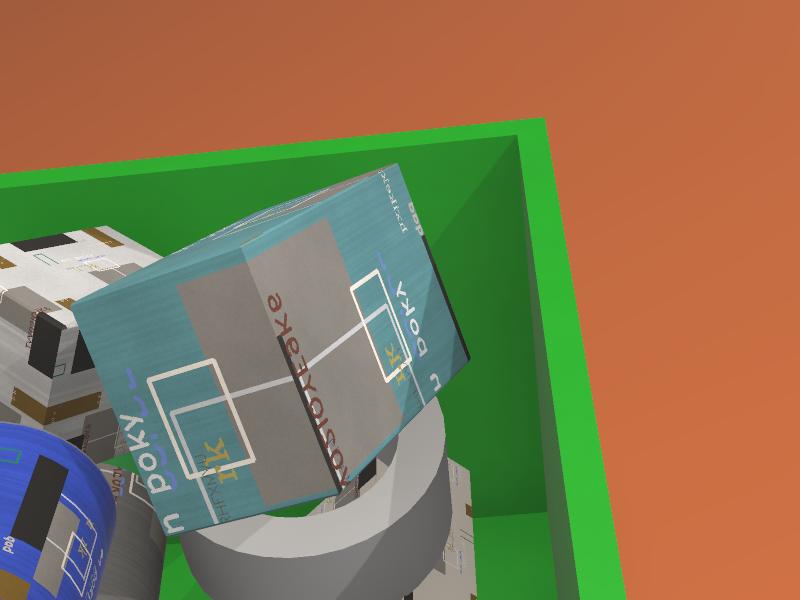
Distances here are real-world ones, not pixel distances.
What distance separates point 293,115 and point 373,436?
653 millimetres

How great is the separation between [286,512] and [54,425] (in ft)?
0.689

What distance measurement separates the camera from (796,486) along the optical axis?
0.712m

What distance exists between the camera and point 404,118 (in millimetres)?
1065

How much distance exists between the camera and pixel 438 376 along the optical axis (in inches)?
20.70

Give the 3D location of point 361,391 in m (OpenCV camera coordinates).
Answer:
(-0.013, 0.030, 0.468)

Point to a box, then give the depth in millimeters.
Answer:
(275, 352), 431 millimeters

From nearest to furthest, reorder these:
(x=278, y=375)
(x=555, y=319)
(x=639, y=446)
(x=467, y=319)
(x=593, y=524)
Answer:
(x=593, y=524)
(x=278, y=375)
(x=555, y=319)
(x=467, y=319)
(x=639, y=446)

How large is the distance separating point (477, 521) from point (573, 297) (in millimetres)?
249

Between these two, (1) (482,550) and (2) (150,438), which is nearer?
(2) (150,438)

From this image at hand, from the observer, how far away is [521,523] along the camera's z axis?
710 millimetres

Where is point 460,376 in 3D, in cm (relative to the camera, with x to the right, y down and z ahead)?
(2.8, 3.6, 66.3)

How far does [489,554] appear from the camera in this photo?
27.38 inches

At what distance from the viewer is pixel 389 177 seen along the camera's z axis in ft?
1.757

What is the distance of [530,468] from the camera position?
2.286ft

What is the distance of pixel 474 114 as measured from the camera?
1.057m

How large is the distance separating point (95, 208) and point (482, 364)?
18.8cm
